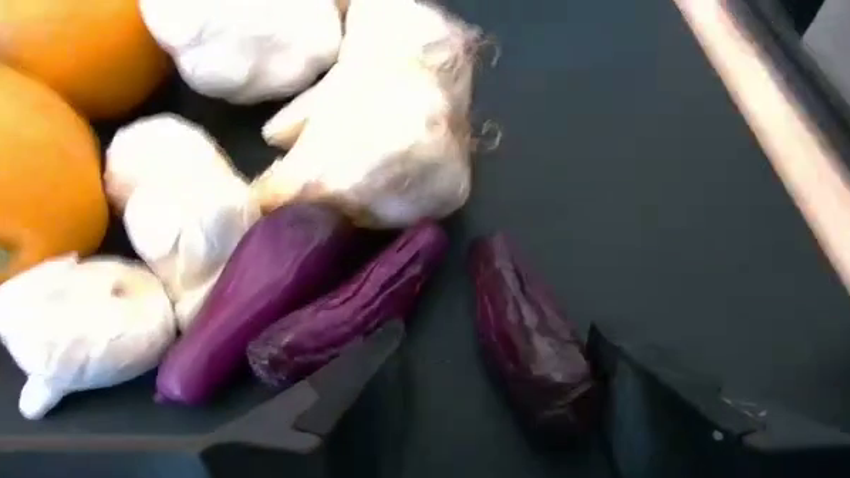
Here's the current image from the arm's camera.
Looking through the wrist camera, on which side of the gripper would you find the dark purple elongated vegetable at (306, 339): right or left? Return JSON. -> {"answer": "left"}
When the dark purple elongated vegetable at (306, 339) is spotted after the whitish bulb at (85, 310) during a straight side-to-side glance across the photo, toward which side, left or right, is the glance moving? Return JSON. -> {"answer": "right"}
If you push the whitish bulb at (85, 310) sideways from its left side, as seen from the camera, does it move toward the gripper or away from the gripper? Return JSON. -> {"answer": "toward the gripper"}
